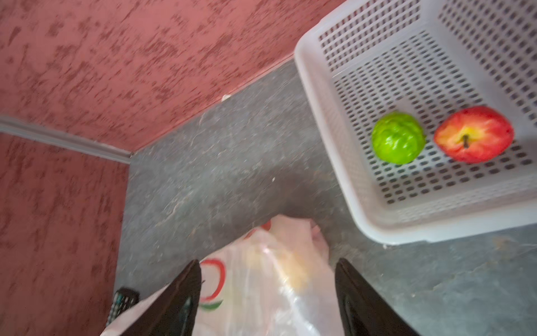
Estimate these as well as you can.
Relative to the gripper, the red apple at x=474, y=134 is on the right.
The photo places the red apple at x=474, y=134 at a depth of 23.1 centimeters.
